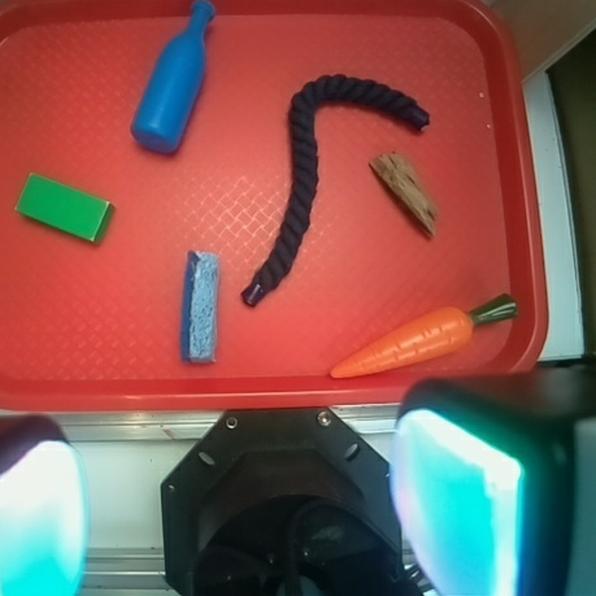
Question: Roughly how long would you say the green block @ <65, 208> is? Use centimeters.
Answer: 6.4 cm

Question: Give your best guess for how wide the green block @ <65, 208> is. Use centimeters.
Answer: 3.0 cm

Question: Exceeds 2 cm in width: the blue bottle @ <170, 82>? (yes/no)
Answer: yes

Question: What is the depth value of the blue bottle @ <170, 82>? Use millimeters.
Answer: 277 mm

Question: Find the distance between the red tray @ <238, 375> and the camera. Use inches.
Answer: 11.5 in

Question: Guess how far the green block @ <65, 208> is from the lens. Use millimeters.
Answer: 289 mm

